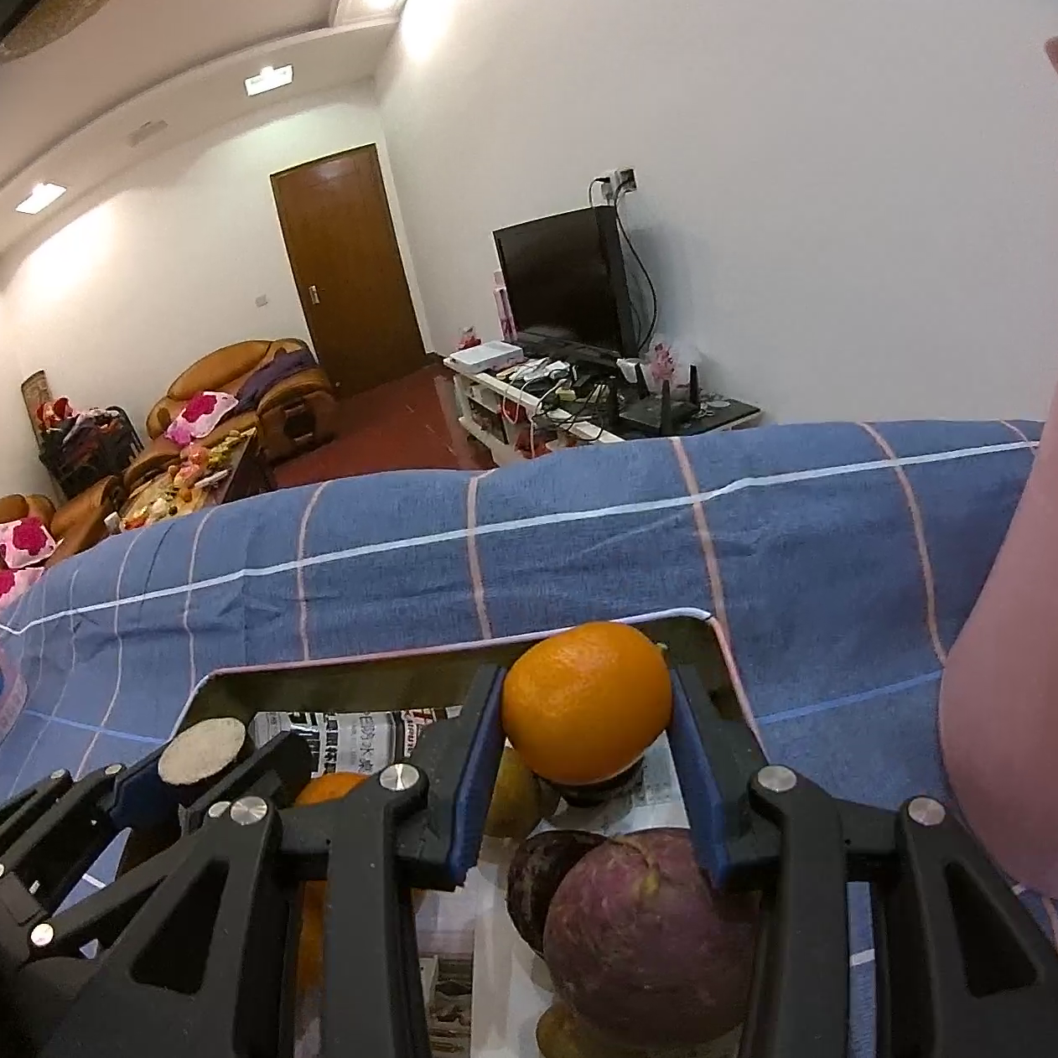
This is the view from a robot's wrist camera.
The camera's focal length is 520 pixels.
width of the orange at column 588, row 702 in inches? Return JSON.
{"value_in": 1.3}
Which would the camera see as farther away: the purple round fruit at column 649, row 929 or the orange at column 588, row 702? Return JSON.
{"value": "orange"}
